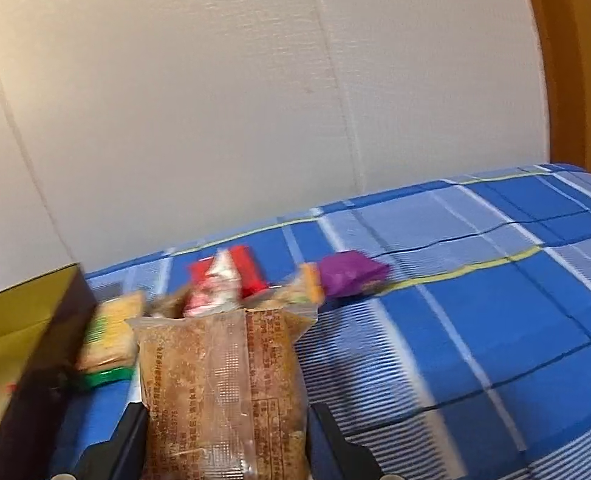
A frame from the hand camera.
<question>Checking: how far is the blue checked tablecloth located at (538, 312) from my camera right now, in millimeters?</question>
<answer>219 millimeters</answer>
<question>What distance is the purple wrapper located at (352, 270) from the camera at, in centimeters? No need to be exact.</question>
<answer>25 centimeters</answer>
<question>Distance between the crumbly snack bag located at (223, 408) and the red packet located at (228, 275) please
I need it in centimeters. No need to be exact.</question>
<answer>17 centimeters</answer>
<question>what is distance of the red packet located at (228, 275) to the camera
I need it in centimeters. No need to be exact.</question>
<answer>27 centimeters</answer>
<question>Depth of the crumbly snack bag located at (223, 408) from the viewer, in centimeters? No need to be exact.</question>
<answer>10 centimeters</answer>
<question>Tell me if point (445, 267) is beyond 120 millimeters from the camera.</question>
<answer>Yes</answer>
